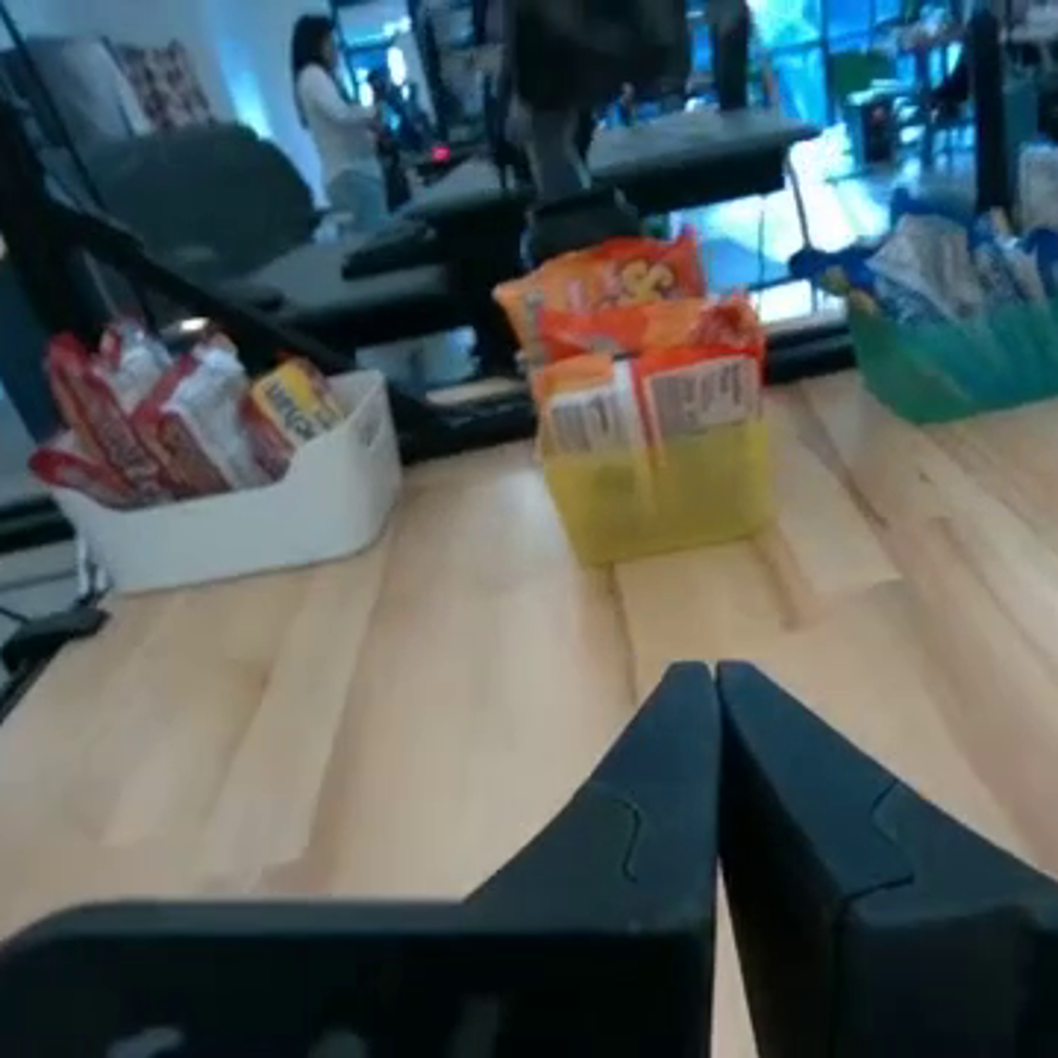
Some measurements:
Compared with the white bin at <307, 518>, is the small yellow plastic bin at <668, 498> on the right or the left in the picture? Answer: right
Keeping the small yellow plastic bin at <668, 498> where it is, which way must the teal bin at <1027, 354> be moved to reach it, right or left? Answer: left
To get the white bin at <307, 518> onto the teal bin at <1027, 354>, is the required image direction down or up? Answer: up
